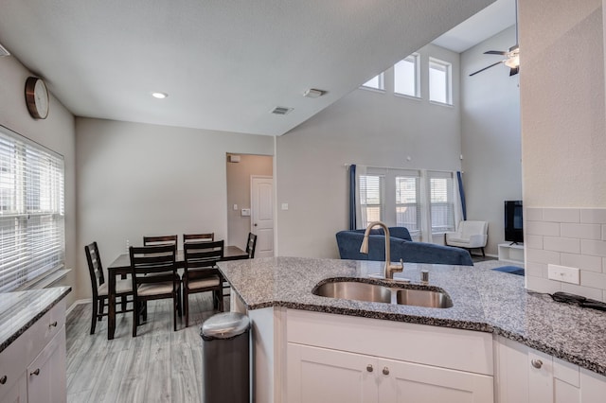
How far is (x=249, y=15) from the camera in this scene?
1.86m

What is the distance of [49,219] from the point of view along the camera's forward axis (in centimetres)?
310

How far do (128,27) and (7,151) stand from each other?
1.48 m

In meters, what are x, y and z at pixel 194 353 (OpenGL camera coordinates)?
(-0.98, -1.38, -2.54)

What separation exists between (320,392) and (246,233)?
5.20m

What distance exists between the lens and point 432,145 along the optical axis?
6910mm

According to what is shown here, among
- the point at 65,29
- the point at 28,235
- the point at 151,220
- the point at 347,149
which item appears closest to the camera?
the point at 65,29

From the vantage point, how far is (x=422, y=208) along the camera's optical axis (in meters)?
6.69

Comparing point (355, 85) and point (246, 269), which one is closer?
point (246, 269)

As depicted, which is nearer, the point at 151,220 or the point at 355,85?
the point at 355,85

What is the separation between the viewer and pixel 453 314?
115cm

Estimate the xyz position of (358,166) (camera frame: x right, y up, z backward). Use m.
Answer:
(1.16, 0.74, -5.84)

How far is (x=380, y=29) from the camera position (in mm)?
2027

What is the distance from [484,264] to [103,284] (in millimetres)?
6608

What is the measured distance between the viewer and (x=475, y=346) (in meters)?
1.07

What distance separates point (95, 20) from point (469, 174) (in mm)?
7791

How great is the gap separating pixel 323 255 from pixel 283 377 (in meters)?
4.15

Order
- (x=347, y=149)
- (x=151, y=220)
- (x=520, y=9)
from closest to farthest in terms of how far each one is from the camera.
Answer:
(x=520, y=9)
(x=151, y=220)
(x=347, y=149)

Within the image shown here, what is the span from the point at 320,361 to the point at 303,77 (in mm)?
2446

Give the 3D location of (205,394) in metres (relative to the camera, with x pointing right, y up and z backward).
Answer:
(-0.53, -1.06, -1.54)

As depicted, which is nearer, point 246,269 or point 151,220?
point 246,269

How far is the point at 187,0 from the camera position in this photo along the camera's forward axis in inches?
67.4

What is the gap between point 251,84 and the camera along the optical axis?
2.91m
